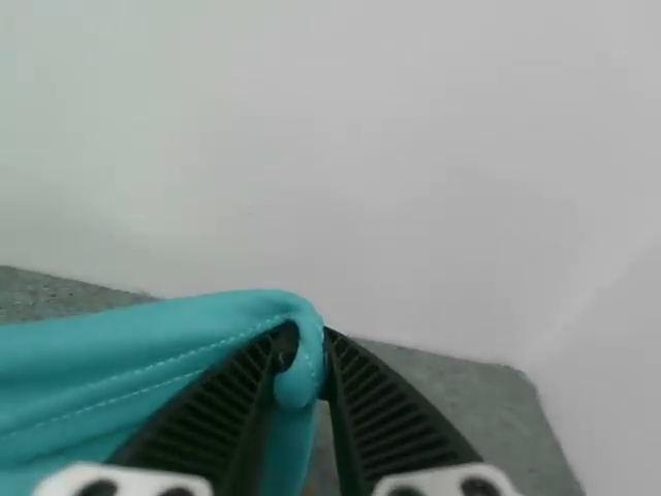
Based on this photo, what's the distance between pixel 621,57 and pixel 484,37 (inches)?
Approx. 4.8 in
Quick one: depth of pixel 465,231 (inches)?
Approx. 19.7 in
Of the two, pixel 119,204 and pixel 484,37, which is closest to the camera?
Pixel 484,37
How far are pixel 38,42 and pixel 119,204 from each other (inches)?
Approx. 5.7 in
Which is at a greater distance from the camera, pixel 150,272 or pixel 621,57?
Pixel 150,272
